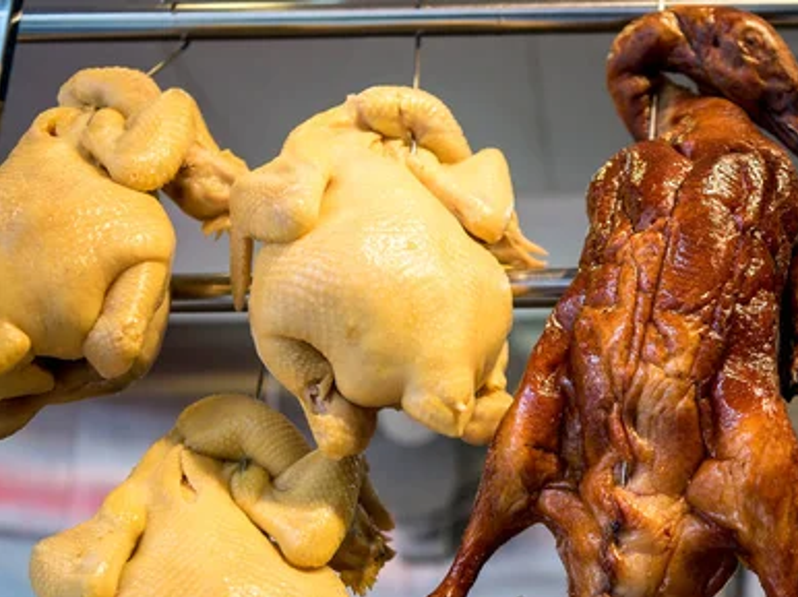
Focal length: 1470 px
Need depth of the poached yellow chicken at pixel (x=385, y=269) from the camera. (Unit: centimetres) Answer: 85.4 centimetres
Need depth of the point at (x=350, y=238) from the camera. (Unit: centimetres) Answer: 86.4 centimetres
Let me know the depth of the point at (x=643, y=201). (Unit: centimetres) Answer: 88.8 centimetres
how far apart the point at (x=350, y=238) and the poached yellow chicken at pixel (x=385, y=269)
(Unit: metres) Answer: 0.031 metres
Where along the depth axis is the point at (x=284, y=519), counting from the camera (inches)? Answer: 35.1 inches
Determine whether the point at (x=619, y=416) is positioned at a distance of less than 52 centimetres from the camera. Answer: no
